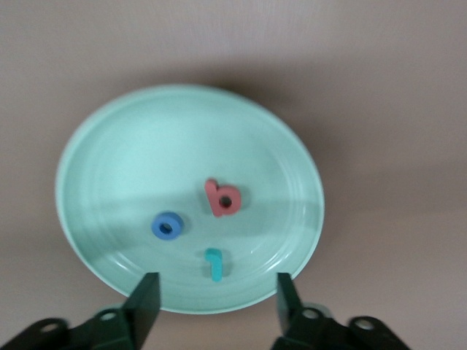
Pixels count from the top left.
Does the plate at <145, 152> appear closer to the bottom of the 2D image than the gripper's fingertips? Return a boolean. false
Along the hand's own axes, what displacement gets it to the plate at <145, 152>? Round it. left: 2 in; up: 3 in; forward: 2 in
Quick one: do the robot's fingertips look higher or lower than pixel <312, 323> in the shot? higher
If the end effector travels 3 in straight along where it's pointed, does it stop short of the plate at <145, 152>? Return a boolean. false
